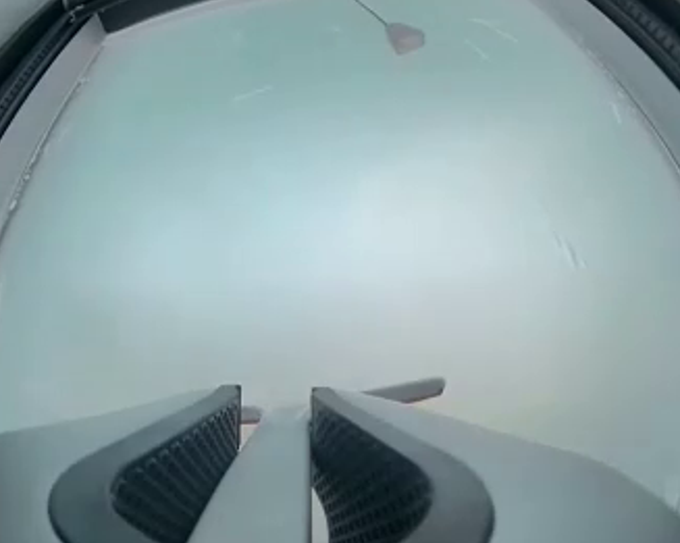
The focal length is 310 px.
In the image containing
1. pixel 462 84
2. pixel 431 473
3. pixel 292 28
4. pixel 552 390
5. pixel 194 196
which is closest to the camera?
pixel 431 473

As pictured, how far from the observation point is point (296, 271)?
218 millimetres

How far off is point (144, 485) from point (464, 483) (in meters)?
0.063

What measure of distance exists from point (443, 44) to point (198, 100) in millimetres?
300

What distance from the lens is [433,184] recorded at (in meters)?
0.243

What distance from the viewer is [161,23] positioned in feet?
1.324

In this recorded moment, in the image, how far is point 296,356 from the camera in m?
0.197

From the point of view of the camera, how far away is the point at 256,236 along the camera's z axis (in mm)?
230

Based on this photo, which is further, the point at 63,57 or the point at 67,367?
the point at 63,57

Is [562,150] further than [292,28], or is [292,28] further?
[292,28]

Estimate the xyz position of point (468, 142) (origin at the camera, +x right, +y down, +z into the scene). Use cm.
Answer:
(11.6, -11.0, 25.8)

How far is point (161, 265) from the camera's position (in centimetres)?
22.3

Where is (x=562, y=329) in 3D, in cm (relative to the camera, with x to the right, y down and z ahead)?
(15.1, 4.1, 19.8)

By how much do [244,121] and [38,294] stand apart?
26.8cm

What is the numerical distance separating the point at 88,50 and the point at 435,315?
0.675 metres

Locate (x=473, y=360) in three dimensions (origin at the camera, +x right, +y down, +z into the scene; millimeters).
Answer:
(83, 56, 193)

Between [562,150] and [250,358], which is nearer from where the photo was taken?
[250,358]

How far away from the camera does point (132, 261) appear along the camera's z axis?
22.5 centimetres

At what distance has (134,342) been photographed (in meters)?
0.200

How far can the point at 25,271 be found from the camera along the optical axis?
224 millimetres

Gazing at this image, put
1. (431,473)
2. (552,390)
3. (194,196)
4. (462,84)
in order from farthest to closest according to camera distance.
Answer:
(462,84), (194,196), (552,390), (431,473)

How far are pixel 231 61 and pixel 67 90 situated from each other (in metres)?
0.301

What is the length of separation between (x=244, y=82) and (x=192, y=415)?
35.1 cm
